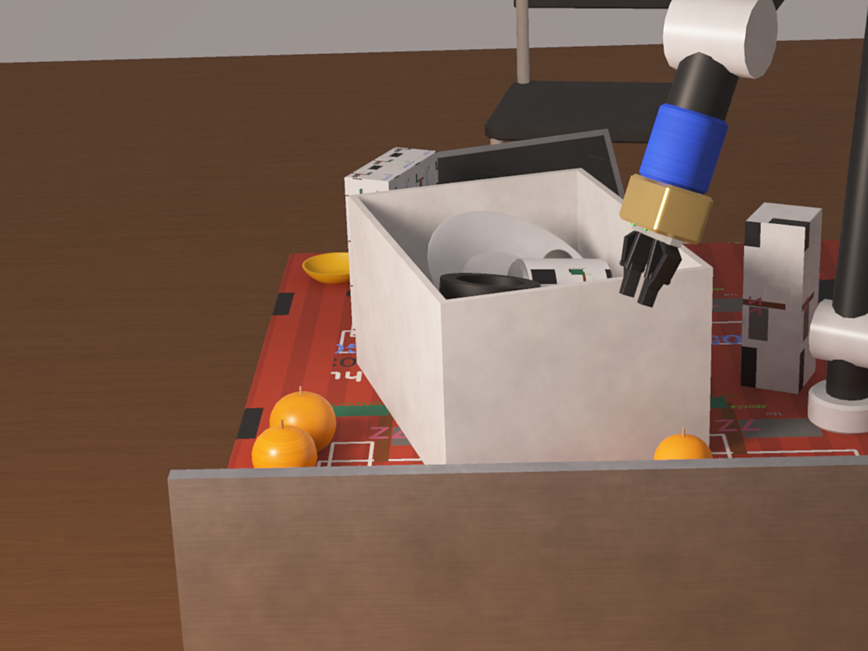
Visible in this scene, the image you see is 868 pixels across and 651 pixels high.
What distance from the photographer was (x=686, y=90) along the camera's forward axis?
1.561m

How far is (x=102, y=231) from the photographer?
485.5 cm

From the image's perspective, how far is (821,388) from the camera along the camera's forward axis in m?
2.116

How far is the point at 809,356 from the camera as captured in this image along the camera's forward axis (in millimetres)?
2217

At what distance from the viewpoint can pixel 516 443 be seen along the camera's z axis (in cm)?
196.8

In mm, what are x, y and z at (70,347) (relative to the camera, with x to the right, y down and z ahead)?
(-800, 49, 4087)

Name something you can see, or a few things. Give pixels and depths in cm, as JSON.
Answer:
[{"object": "bowl", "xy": [329, 267], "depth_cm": 264.6}]

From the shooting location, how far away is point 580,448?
6.536 feet

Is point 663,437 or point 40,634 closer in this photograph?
point 663,437

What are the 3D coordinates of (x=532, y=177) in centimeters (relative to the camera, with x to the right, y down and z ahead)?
(12.1, -18.3, 229.8)

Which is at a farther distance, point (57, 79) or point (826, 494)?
point (57, 79)

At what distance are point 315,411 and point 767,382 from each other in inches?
21.64

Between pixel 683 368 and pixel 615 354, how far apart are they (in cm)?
8.2

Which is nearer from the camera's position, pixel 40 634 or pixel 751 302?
pixel 751 302

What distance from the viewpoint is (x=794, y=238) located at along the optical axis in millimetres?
2124

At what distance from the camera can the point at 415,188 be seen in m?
2.264

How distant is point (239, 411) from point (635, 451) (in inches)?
71.78

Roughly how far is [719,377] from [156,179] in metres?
3.282
